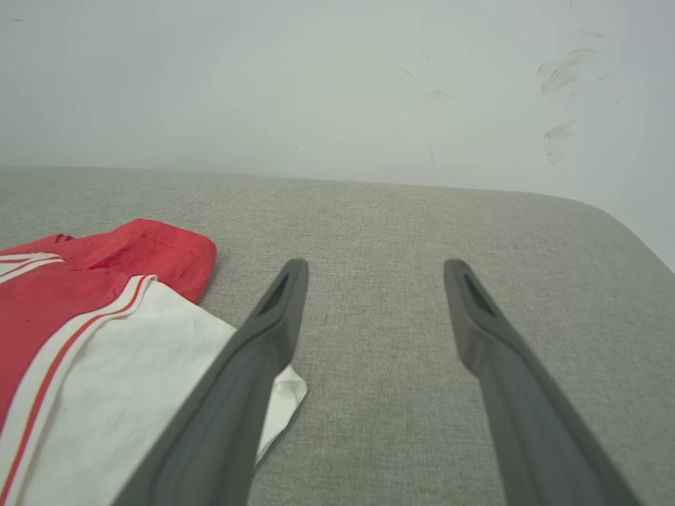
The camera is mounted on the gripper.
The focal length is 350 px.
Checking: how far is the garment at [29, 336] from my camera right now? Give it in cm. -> 17.9 cm.
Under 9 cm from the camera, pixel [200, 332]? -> No.
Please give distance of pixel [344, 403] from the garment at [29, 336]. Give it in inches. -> 6.4 in.
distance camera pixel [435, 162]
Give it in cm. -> 58.8 cm.
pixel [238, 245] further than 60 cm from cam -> No.
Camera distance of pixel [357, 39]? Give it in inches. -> 19.4 in.
